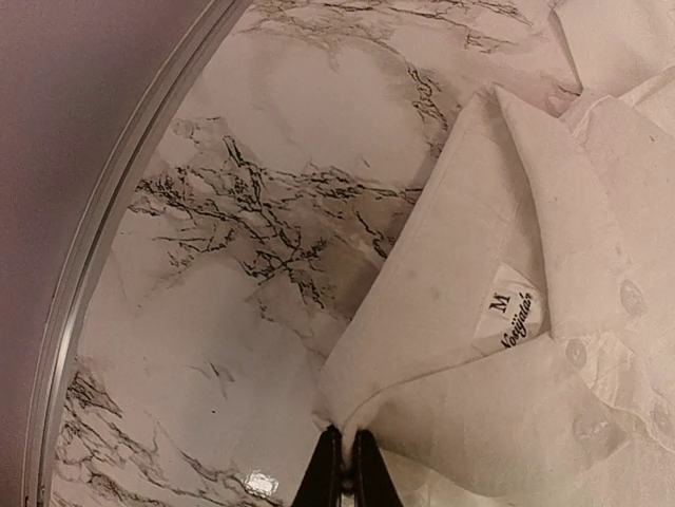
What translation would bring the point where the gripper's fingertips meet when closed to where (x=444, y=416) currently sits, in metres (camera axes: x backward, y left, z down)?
(-0.031, -0.037, 0.007)

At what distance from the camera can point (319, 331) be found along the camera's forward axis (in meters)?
0.151

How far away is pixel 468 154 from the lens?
0.147m

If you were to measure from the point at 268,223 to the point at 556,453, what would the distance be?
166mm

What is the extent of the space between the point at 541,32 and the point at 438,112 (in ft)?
0.348

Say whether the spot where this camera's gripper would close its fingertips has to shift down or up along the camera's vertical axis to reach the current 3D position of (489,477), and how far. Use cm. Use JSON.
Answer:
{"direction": "down", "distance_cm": 3.6}

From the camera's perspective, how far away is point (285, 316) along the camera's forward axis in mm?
153

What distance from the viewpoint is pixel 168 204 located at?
0.166 metres

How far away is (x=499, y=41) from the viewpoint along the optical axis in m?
0.171

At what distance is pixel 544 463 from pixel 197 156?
0.721 feet

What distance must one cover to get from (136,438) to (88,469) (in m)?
0.050

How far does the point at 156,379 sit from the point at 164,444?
34 millimetres

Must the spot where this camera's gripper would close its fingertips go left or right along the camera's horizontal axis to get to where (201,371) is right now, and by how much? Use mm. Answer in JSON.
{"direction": "left", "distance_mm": 67}

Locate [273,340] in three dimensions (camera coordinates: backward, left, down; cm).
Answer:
(-15.1, 3.1, 3.5)

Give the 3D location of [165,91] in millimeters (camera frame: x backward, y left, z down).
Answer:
(-181, 109, -102)

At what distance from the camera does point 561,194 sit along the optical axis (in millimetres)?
136

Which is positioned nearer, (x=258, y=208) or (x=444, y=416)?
(x=444, y=416)

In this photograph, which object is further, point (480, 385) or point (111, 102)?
point (111, 102)

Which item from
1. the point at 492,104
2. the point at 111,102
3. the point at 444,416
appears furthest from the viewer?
the point at 111,102

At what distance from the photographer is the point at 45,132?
148 millimetres

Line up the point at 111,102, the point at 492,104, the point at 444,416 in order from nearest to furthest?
1. the point at 444,416
2. the point at 492,104
3. the point at 111,102

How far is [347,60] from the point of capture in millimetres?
173

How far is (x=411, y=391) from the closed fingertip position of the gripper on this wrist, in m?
0.041

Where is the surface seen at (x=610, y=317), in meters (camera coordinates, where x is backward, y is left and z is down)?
(-0.129, -0.120, 0.026)

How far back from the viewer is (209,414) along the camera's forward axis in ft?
0.483

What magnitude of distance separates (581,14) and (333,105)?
19.3 centimetres
